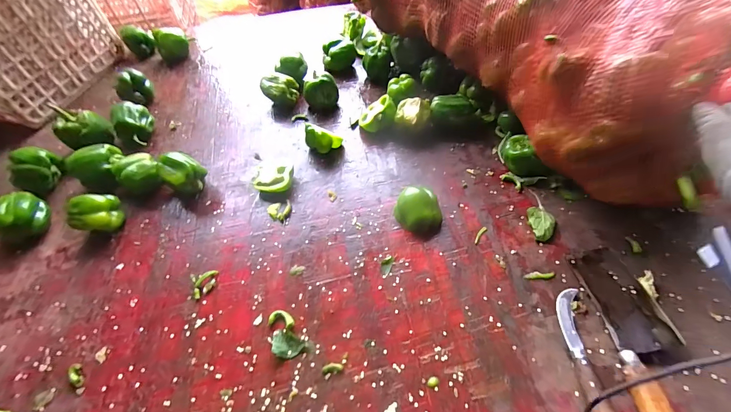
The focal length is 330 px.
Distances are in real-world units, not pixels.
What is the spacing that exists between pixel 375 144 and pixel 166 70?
2.079 feet

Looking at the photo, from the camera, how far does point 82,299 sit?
1.731ft

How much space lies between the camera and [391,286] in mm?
507

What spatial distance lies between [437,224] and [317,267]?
211 millimetres

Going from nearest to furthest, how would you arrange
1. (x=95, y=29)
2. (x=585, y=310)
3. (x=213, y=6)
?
(x=585, y=310)
(x=95, y=29)
(x=213, y=6)

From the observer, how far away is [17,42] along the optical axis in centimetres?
71.6

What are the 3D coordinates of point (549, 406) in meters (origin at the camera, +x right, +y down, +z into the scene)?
(0.223, 0.242, 0.405)

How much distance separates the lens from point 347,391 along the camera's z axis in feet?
1.405

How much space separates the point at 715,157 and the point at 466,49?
390 millimetres

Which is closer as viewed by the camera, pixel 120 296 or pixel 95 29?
pixel 120 296

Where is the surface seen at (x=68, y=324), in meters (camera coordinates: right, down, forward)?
(-0.448, 0.178, 0.504)

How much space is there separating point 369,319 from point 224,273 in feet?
0.807

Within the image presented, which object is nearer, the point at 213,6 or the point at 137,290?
the point at 137,290

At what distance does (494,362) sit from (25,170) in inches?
33.89

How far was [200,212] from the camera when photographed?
61.4cm

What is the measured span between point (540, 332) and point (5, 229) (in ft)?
2.853

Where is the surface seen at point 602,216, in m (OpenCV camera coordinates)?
(0.417, 0.018, 0.589)

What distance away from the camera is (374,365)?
0.444 meters

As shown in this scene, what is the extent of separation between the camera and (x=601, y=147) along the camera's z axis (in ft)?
1.448

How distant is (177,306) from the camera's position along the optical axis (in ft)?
1.689

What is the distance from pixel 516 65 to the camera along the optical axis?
527mm

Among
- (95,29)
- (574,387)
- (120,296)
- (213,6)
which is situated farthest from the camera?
(213,6)
